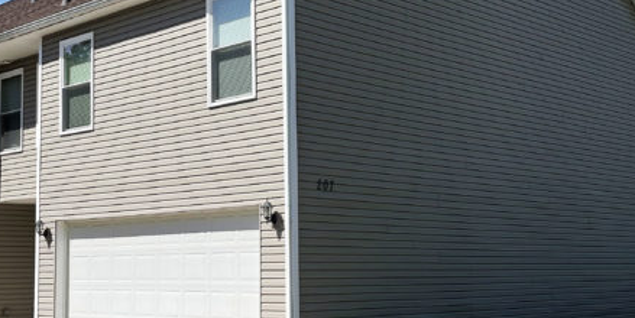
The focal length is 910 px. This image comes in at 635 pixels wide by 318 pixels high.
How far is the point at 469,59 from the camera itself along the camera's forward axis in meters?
15.7

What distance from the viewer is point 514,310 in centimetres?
1583

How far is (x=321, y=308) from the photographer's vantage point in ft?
40.5

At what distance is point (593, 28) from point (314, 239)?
9513mm

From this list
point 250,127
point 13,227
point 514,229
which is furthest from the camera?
point 13,227

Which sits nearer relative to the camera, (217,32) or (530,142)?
(217,32)

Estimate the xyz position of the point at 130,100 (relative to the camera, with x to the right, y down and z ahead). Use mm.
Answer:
(-3040, -954, 14670)

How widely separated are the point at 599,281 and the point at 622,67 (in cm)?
474

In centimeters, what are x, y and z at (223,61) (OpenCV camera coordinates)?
(-139, -144, 1336)

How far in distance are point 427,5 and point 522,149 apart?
336 cm

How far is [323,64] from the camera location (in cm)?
1298

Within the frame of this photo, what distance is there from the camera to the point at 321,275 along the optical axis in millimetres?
12434

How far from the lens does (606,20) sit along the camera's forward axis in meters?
19.4

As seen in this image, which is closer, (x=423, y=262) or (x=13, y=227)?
(x=423, y=262)

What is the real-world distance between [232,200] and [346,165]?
1708mm

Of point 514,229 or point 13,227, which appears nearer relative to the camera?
point 514,229

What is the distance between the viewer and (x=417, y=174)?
14234 mm

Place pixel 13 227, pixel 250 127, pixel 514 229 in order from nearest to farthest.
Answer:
1. pixel 250 127
2. pixel 514 229
3. pixel 13 227

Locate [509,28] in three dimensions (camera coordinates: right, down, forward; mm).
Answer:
(3496, -2386, 16755)

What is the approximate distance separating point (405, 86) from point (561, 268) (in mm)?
5175

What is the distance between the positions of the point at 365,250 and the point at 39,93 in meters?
7.18

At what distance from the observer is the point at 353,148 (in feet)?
43.4

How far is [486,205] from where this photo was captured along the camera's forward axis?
50.9 feet
